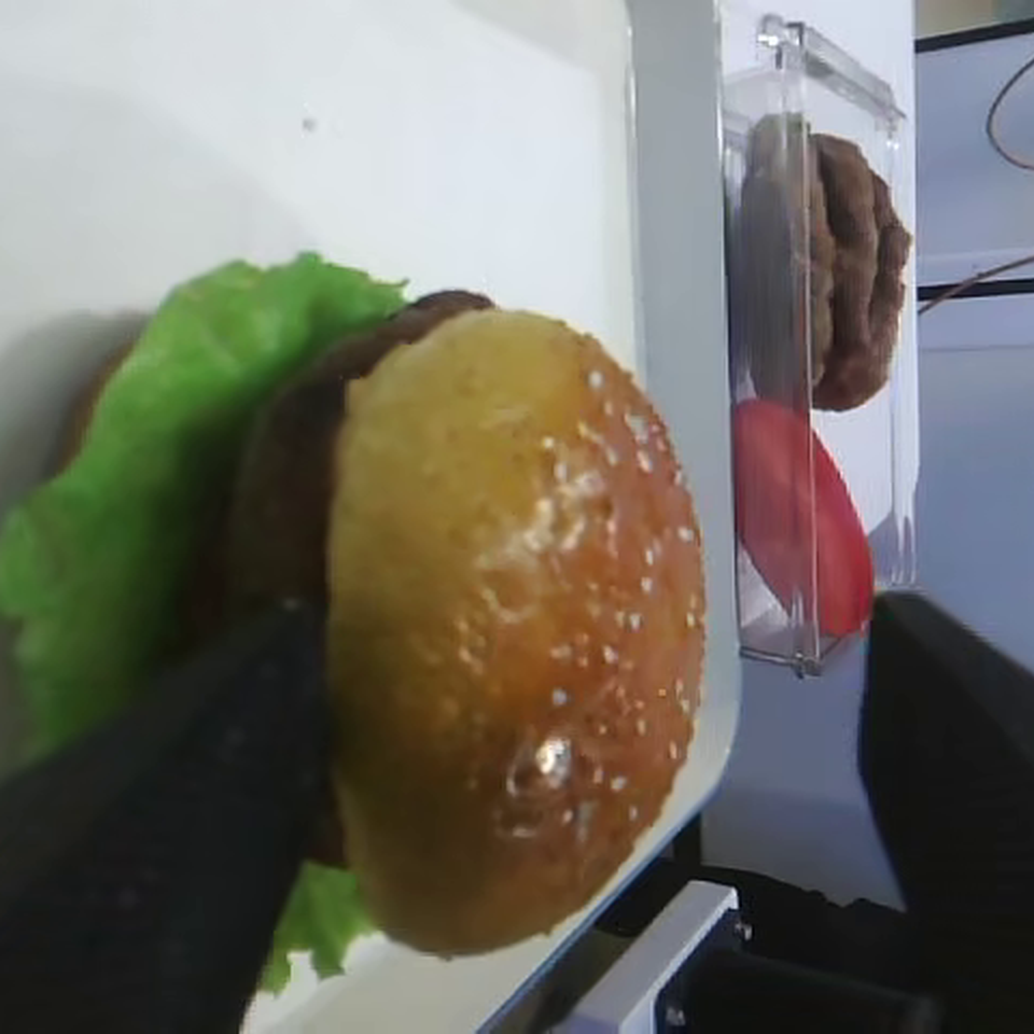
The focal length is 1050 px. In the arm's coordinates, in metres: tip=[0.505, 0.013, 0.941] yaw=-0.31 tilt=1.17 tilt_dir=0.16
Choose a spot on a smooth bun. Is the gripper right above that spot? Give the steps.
Smooth bun: pixel (513, 571)
Spot straight below the gripper: (595, 711)
Offset right in the picture ≈ -0.012 m
Offset up in the picture ≈ 0.016 m
Picture right, in the arm's axes = (cos(yaw), sin(yaw)) = (cos(-0.31), sin(-0.31)) = (0.952, -0.305)
Picture up, in the arm's axes = (-sin(yaw), cos(yaw)) = (0.305, 0.952)
Move = offset right · picture right + offset up · picture up = -0.012 · (0.952, -0.305) + 0.016 · (0.305, 0.952) = (-0.007, 0.019) m
Target = tip + move = (0.505, 0.013) + (-0.007, 0.019) = (0.498, 0.032) m
Length of the move = √((-0.007)² + 0.019²) = 0.02025 m
Lined up (within 0.02 m)? 0.02025 ≥ 0.02, so no
